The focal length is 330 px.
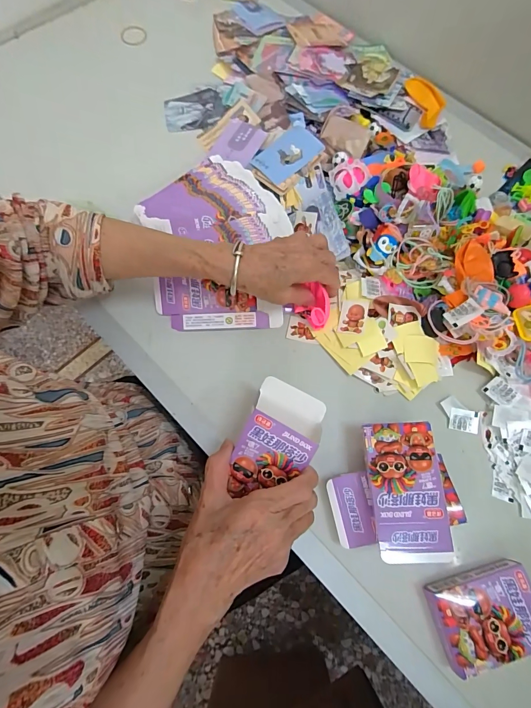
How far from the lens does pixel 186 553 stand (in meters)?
0.24

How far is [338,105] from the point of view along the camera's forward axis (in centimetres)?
48.5

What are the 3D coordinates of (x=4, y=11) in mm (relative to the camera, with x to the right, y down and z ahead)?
(-419, -549, 594)

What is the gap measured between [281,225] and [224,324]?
140mm

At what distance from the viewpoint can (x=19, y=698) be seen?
6.94 inches

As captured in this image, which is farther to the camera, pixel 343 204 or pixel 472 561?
pixel 343 204

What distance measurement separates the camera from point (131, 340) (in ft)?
1.31

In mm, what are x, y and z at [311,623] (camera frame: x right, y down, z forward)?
(119, 698, 808)

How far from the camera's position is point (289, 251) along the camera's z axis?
0.34 metres

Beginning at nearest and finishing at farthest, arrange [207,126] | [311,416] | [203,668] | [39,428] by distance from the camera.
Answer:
[39,428] → [311,416] → [207,126] → [203,668]

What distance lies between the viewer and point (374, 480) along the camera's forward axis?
295mm

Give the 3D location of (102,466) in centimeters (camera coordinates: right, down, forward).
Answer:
(-13.3, 9.4, 27.4)

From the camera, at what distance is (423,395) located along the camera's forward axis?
0.36 m

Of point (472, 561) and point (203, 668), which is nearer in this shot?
point (472, 561)

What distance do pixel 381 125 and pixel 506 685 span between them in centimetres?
66.3

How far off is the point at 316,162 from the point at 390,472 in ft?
1.32

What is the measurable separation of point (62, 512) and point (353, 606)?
0.874ft

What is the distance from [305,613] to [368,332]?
0.82 meters

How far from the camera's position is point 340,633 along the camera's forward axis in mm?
789

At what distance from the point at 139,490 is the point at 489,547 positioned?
13.67 inches

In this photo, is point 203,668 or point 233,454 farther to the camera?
point 203,668

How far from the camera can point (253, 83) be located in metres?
0.51

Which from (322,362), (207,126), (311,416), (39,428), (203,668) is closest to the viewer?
(39,428)
